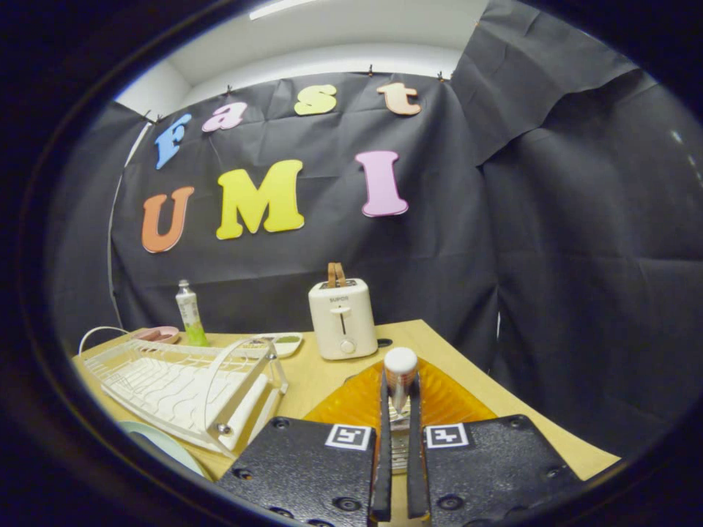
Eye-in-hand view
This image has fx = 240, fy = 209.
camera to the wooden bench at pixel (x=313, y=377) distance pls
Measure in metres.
It's roughly 0.377 metres from the lens.
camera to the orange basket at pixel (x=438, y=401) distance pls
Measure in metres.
It's roughly 0.079 metres from the lens.
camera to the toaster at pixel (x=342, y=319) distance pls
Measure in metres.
It's roughly 0.440 metres from the lens.
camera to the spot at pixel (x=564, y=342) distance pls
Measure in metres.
It's roughly 0.403 metres from the lens.
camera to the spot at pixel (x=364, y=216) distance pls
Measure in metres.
It's roughly 0.817 metres from the lens.
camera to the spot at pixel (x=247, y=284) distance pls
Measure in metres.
It's roughly 0.774 metres from the lens.
